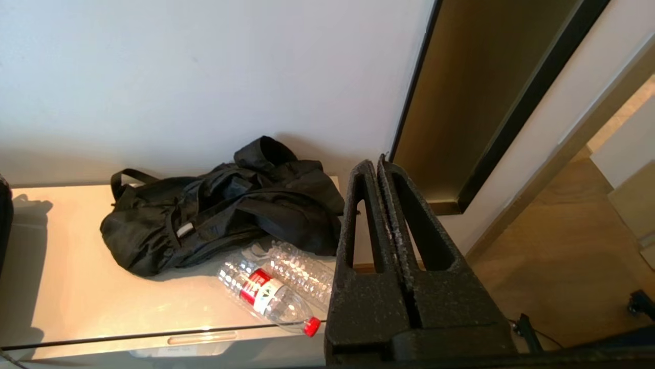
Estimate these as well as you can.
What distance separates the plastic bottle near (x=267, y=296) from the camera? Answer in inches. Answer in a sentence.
The range from the camera to the plastic bottle near (x=267, y=296) is 22.7 inches.

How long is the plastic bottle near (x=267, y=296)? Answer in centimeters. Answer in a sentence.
Judging from the image, the plastic bottle near (x=267, y=296) is about 21.3 centimeters long.

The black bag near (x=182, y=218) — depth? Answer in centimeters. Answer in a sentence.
Relative to the camera, the black bag near (x=182, y=218) sits at a depth of 63.8 centimeters.

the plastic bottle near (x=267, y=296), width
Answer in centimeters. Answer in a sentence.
The plastic bottle near (x=267, y=296) measures 6.8 centimeters across.

